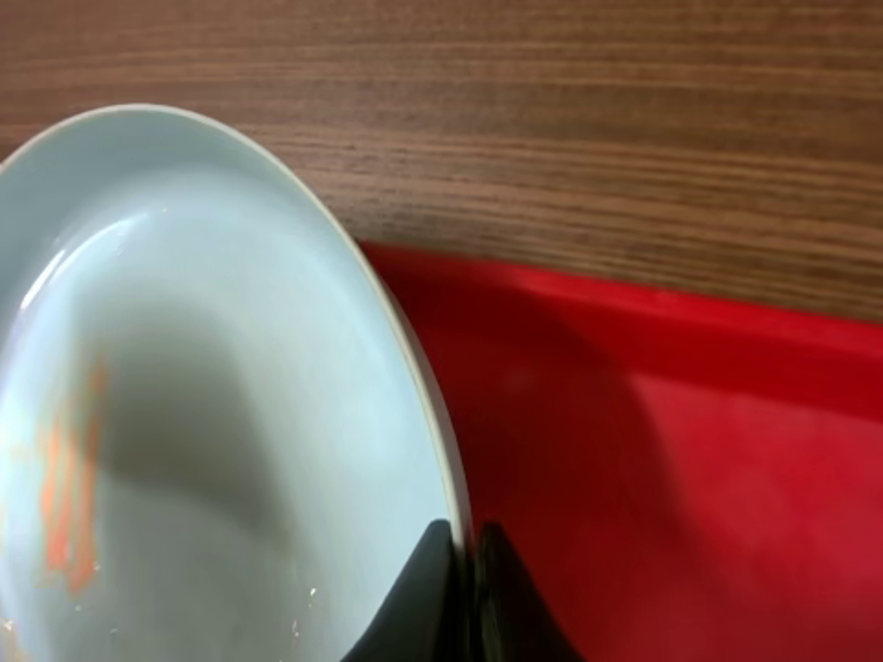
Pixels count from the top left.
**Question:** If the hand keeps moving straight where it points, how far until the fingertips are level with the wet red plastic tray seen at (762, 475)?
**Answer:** 2.0cm.

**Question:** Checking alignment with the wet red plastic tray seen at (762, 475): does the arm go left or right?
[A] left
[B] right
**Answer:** B

